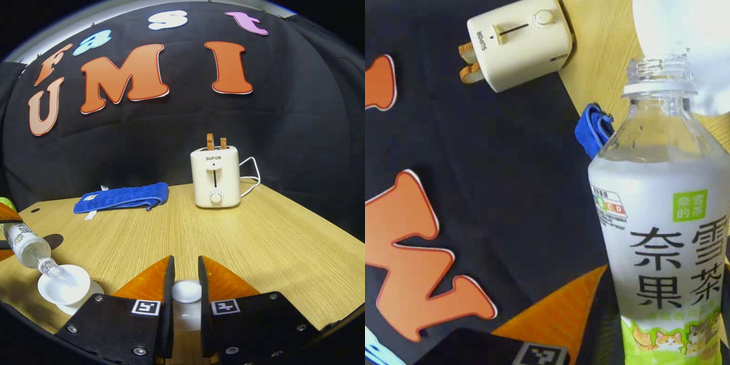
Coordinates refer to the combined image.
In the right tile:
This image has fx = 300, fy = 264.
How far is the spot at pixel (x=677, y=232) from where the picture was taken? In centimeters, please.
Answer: ~9.5cm.
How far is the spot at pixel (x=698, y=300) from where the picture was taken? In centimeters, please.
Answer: ~10.3cm.
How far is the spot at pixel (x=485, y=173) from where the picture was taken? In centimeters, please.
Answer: ~62.3cm.
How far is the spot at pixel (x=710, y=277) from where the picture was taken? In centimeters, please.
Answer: ~10.2cm.
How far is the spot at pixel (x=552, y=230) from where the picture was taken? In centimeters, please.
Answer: ~61.9cm.
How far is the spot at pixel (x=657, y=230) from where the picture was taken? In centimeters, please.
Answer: ~9.7cm.
